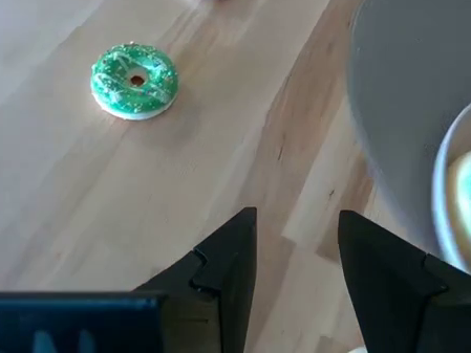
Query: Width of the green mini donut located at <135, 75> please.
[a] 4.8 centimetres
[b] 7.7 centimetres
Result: a
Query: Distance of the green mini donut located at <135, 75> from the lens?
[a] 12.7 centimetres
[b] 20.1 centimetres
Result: b
